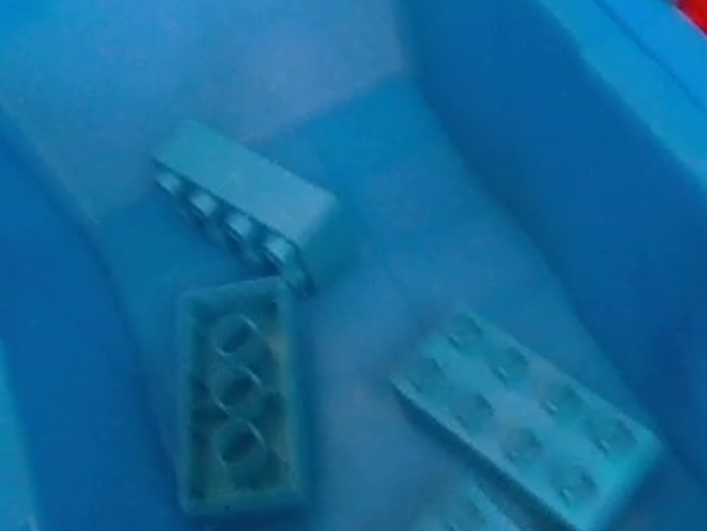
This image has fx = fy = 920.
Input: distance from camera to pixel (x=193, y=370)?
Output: About 268 millimetres from the camera.
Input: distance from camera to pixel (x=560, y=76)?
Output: About 207 millimetres from the camera.
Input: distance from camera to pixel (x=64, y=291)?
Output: About 243 millimetres from the camera.
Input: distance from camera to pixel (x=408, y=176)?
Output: About 310 millimetres from the camera.
